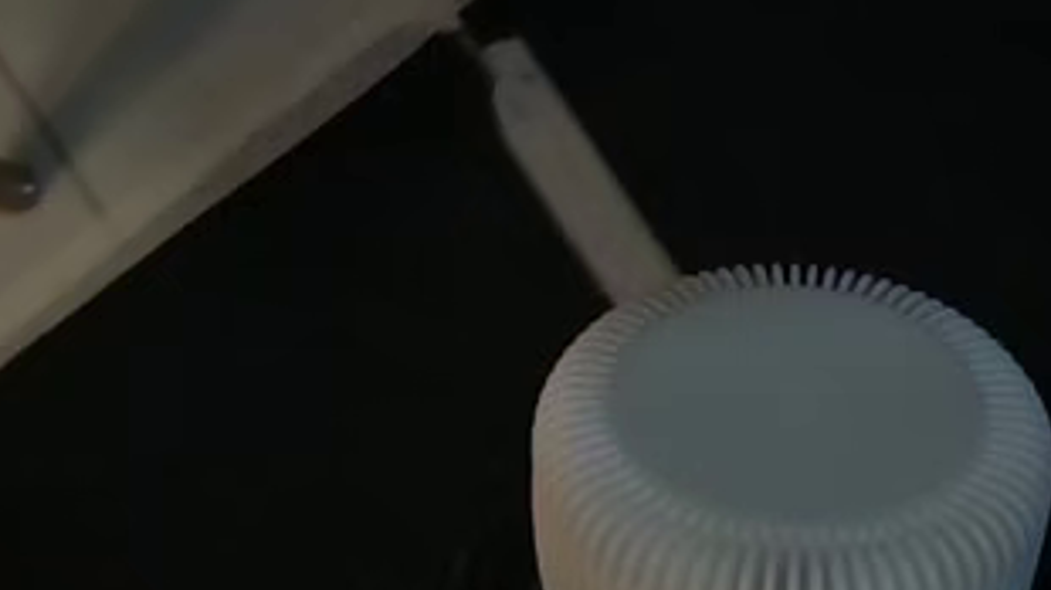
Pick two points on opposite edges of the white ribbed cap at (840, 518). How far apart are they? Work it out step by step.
Physical size ~ 2.8 cm
Edge pixels: (533, 518), (1045, 518)
Apparent size = 1045 - 533 = 512 px
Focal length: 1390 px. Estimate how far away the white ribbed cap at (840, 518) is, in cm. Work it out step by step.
Depth = focal length * physical size / apparent size = 1390 * 2.8 / 512 = 7.6 cm
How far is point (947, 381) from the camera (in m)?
0.080
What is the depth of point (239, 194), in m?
0.623
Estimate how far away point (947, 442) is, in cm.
7.6
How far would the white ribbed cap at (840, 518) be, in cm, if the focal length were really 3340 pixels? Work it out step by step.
Depth = focal length * physical size / apparent size = 3340 * 2.8 / 512 = 18.3 cm
